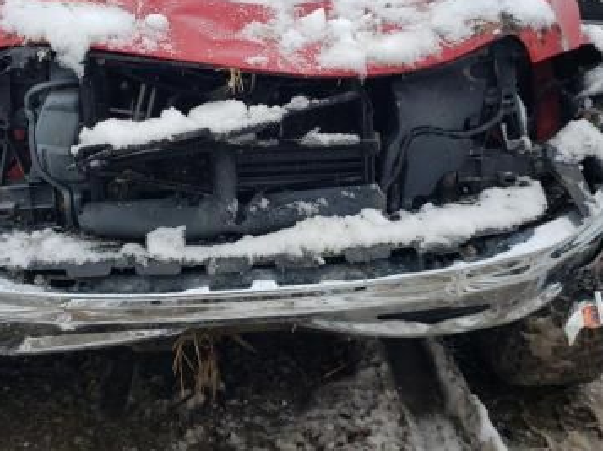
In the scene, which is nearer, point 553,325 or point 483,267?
point 483,267

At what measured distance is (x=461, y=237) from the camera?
2120 mm

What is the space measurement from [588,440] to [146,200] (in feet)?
4.93

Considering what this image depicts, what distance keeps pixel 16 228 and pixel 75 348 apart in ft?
1.24

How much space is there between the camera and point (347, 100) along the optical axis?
2.23 metres

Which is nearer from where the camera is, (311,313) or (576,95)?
(311,313)

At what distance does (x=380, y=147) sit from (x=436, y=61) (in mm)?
325

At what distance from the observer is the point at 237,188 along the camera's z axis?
2.17 meters

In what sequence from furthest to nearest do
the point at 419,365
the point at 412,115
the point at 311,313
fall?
the point at 419,365
the point at 412,115
the point at 311,313

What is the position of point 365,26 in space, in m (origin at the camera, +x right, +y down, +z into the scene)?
(0.18, -0.55, 2.21)

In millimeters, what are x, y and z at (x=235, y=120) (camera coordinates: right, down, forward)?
(-170, -270, 2052)

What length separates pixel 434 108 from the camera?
234 centimetres

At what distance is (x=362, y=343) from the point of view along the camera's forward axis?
294 cm

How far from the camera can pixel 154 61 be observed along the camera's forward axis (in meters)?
2.02

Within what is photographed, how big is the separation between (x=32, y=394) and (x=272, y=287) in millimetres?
1116

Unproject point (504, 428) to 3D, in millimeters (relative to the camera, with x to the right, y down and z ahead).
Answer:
(609, 609, 2547)

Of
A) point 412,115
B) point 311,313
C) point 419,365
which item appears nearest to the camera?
point 311,313

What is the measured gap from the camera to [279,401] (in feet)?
8.47

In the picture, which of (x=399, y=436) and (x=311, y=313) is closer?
(x=311, y=313)

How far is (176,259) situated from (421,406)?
1.03 metres

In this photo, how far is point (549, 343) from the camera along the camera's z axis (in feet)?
8.24

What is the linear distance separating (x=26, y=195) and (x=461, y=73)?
1285mm

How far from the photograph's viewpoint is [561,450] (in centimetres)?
247
